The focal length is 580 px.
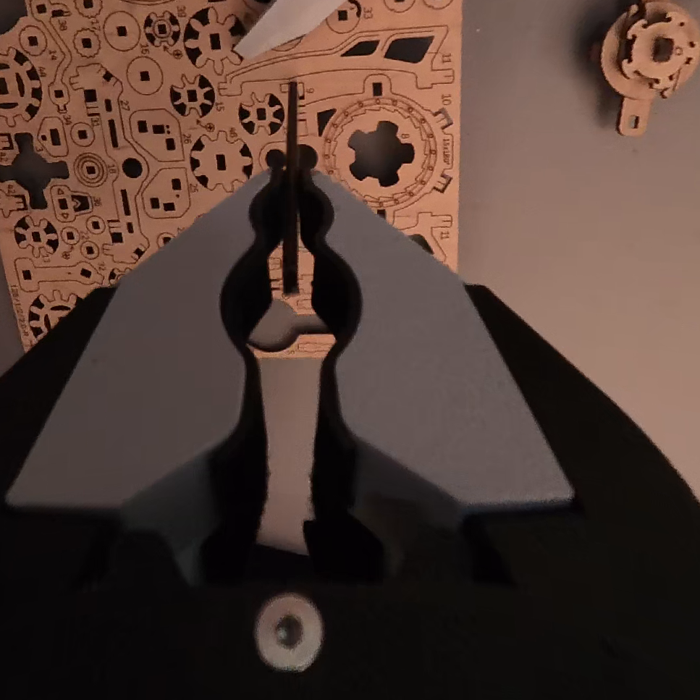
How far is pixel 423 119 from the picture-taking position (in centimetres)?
19.1

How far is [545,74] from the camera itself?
7.76 inches

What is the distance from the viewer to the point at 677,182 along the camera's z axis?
0.699 feet

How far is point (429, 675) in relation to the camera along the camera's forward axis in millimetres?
55

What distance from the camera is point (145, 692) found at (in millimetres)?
53

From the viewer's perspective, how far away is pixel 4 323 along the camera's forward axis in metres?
0.242

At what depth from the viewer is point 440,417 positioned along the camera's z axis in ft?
0.259
